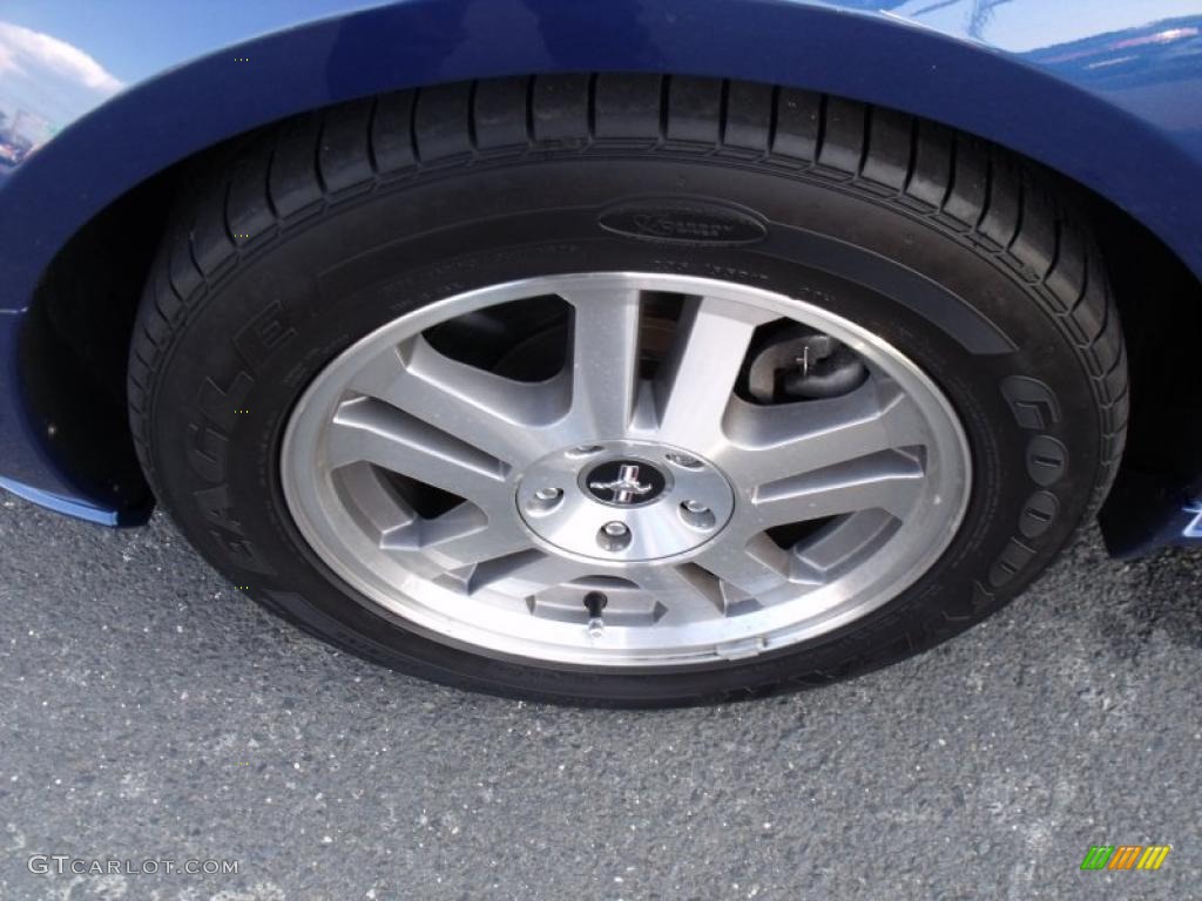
Looking at this picture, how long is the car wheel?

Around 70 cm.

Let me know the length of the tire.

Around 63 cm.

I'd like the distance from the camera to the tire.

Around 115 cm.

